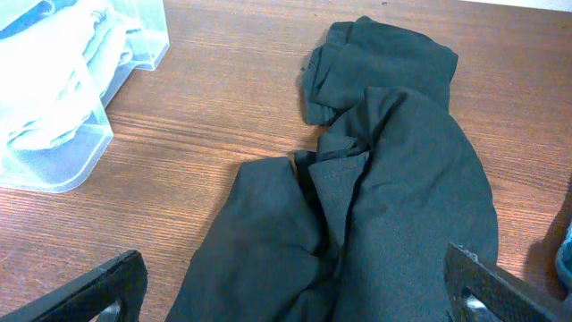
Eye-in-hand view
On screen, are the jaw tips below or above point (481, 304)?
above
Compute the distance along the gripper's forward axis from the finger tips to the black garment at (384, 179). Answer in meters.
0.103m
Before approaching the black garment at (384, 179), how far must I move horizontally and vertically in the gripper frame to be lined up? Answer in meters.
0.069m right and 0.023m down
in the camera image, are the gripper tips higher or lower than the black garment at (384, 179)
lower
